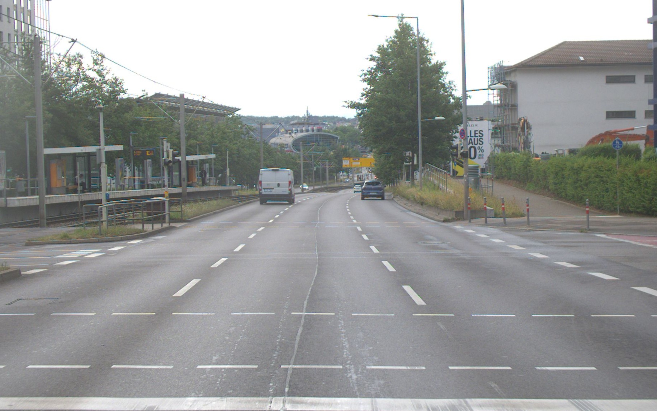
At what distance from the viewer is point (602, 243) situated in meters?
30.4

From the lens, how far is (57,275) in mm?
20081

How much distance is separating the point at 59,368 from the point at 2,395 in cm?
129

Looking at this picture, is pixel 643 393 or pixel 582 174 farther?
pixel 582 174

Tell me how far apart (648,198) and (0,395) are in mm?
39556

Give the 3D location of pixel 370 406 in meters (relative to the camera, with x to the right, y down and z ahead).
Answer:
(0.29, 1.37, 8.45)

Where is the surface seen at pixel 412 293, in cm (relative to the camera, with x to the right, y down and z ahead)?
(116, 121, 1709)

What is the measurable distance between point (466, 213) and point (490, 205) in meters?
1.03

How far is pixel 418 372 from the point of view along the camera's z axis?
32.9 feet

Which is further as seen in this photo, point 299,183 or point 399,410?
point 299,183

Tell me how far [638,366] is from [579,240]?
872 inches

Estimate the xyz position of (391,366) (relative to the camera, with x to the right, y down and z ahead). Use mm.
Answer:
(538, 1356, 10435)

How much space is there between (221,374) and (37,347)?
2.43 m

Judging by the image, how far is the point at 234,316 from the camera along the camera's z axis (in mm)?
14038

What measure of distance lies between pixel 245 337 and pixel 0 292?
6.33m

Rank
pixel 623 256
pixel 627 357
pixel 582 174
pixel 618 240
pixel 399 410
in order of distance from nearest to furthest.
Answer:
pixel 399 410
pixel 627 357
pixel 623 256
pixel 618 240
pixel 582 174

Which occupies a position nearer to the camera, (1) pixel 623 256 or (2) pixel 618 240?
(1) pixel 623 256

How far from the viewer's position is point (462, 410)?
8.34 metres

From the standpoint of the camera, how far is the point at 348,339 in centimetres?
1210

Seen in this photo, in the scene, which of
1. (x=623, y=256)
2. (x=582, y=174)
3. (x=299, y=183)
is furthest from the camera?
(x=299, y=183)

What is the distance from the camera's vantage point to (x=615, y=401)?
885 cm

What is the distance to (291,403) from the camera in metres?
8.65

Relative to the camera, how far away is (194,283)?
734 inches
